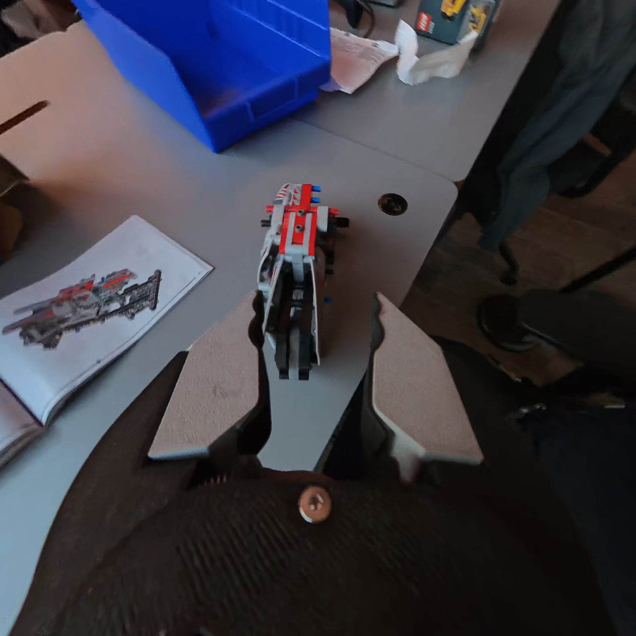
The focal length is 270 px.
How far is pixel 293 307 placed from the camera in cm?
19.8

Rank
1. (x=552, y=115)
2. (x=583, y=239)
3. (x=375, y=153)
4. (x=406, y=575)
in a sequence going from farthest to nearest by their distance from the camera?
(x=583, y=239)
(x=552, y=115)
(x=375, y=153)
(x=406, y=575)

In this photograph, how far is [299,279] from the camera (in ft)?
0.68

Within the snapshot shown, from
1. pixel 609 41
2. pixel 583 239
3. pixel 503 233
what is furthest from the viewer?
pixel 583 239

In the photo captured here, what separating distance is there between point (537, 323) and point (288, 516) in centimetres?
41.7

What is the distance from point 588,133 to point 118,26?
1.28m

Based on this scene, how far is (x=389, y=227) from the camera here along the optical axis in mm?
308

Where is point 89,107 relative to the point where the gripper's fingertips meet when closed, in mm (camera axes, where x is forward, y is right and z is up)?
(239, -335, 293)

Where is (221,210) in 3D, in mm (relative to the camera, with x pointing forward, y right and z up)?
(315, -114, 127)

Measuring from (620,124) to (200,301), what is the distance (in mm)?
1039

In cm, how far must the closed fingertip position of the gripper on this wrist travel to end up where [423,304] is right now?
104.6

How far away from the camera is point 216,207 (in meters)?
0.32

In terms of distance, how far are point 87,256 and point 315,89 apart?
37.3cm

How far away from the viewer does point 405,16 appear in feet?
1.67

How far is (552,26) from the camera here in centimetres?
61.0

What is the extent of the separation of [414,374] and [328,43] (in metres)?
0.45

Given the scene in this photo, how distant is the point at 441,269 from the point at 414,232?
0.97m

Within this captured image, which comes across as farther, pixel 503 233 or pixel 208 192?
pixel 503 233

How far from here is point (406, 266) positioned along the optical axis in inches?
11.30

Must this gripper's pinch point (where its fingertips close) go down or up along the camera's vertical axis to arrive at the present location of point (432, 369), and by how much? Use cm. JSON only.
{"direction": "down", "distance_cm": 3.1}

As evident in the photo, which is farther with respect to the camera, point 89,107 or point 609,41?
point 609,41

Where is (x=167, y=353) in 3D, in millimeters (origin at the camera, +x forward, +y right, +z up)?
(247, -139, -33)

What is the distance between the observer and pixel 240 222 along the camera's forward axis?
30.9 centimetres

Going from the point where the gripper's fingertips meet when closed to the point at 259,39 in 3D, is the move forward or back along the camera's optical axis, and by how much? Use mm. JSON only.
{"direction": "forward", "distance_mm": 260}

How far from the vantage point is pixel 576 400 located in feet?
1.08

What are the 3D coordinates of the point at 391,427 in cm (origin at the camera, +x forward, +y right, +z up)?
(6.8, 1.9, -2.8)

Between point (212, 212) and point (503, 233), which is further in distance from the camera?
point (503, 233)
